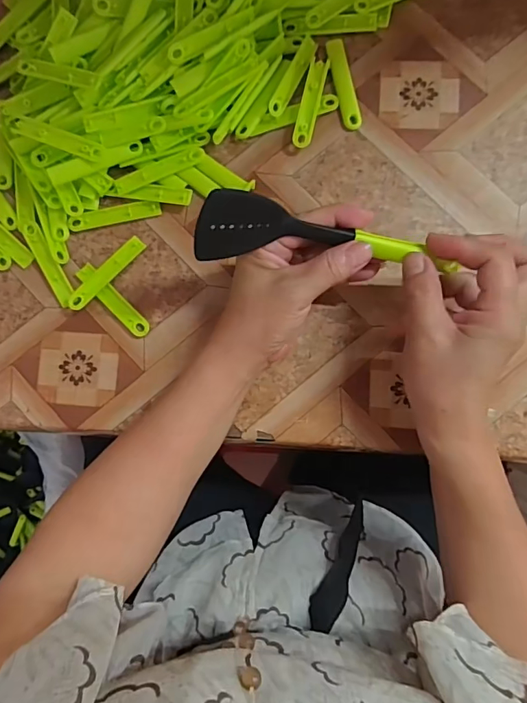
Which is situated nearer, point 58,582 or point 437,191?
point 58,582

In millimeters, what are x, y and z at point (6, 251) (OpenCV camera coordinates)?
(-212, -83, 361)

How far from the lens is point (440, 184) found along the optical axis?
366mm

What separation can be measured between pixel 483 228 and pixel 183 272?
240 millimetres

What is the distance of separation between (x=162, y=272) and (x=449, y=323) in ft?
0.709

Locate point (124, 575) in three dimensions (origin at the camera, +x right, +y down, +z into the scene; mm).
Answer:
(-92, 146, 303)

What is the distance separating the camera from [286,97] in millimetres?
363

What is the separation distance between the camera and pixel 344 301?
1.185ft

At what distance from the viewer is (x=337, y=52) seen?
1.214ft

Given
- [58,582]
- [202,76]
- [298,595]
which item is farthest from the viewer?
[298,595]

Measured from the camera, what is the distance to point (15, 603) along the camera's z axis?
27.2cm

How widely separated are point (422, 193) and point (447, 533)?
254mm

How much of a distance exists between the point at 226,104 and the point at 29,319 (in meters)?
0.235

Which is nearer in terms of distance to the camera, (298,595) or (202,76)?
(202,76)

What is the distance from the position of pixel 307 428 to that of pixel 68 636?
20.1 cm

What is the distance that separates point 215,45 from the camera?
33.8 centimetres

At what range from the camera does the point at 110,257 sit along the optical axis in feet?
1.183

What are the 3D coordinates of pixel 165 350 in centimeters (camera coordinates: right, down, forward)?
(-7.9, -0.2, 36.2)

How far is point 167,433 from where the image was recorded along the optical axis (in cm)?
30.4

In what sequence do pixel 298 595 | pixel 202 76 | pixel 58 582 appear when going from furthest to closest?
pixel 298 595 > pixel 202 76 > pixel 58 582

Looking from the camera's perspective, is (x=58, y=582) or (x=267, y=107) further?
(x=267, y=107)

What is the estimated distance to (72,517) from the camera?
0.968 feet

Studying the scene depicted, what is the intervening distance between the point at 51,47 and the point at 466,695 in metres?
0.496
